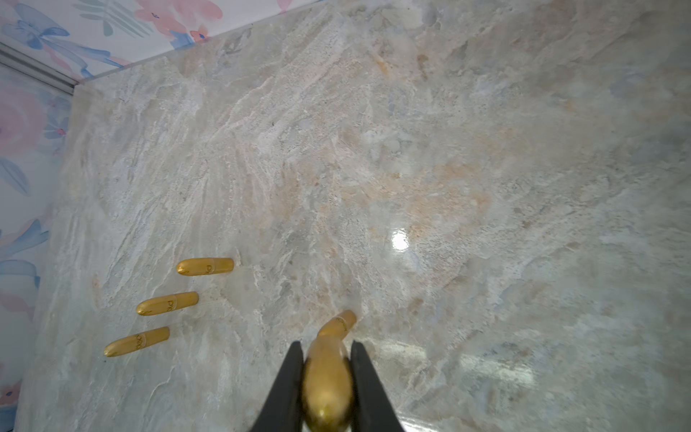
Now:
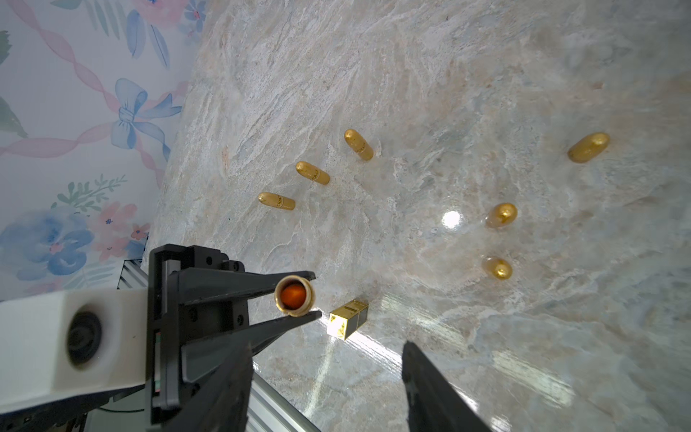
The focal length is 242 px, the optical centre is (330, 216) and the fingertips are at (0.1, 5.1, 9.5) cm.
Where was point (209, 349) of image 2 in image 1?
out of view
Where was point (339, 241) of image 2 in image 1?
[217, 368]
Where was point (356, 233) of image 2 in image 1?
[231, 357]
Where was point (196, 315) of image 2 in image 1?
out of view
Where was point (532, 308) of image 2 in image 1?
[399, 413]
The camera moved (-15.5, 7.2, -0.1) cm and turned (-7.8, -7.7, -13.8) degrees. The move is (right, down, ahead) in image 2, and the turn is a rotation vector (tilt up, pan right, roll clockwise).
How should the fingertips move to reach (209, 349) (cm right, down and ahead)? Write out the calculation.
Same point in image 1: out of view, so can't triangulate
Depth ≈ 14.5 cm
Right of the camera ≈ -7.2 cm
Down from the camera ≈ 7.4 cm
Offset = (right, down, depth) - fingertips = (-7.2, 7.4, 14.5) - (0.1, 5.1, 9.5) = (-7.3, 2.3, 5.0) cm
Between the fingers? no
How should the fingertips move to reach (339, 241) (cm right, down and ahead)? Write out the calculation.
Same point in image 1: (217, 368)
Lens distortion: small
Without the rotation = (217, 368) rotated by (7.8, 7.7, 13.8) degrees = (235, 296)
Parallax in x = 235 - 339 = -104 px
Pixels from centre = 235 - 330 = -95 px
Depth = (focal length · move right - pixels from centre · move ahead) / parallax = (242 · (-15.5) - (-95) · (-0.1)) / (-104) = (-3751 - 9.5) / (-104) = -3760.5 / (-104) = 36.2 cm
Right of the camera ≈ 1.4 cm
Down from the camera ≈ 3.4 cm
Offset = (right, down, depth) - fingertips = (1.4, 3.4, 36.2) - (0.1, 5.1, 9.5) = (1.3, -1.7, 26.7) cm
Between the fingers? no
